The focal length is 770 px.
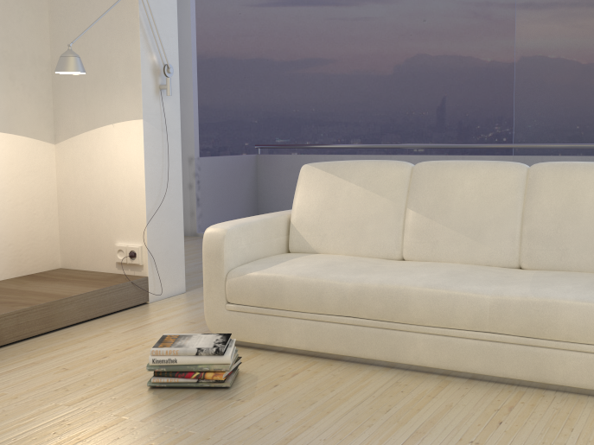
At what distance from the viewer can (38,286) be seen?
4331mm

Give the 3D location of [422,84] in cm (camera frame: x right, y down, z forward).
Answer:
(187, -206, 1134)

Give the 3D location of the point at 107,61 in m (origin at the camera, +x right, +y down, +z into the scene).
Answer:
(-1.11, -0.95, 4.55)

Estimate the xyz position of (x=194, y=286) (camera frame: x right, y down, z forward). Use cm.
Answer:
(-68, 42, 509)

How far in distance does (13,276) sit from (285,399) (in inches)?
94.1

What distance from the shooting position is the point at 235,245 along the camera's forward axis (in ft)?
12.0

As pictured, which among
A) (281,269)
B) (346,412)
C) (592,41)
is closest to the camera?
(346,412)

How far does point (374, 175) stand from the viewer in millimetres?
3885

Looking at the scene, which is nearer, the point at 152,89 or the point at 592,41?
the point at 152,89

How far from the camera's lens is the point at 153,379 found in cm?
304

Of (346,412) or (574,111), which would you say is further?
(574,111)

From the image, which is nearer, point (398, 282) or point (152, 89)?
point (398, 282)

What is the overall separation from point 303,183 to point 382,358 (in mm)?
1190

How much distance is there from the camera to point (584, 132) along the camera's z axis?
18.8ft

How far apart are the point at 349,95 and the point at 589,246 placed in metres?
8.12

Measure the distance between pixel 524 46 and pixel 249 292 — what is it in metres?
3.50

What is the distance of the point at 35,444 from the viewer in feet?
8.28

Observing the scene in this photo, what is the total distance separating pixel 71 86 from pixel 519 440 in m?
3.43

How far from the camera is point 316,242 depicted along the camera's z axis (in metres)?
3.96

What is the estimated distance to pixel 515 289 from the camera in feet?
9.87

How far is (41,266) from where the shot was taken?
4.79 m

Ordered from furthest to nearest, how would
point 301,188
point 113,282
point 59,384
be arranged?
point 113,282
point 301,188
point 59,384

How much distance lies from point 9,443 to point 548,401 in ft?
6.20
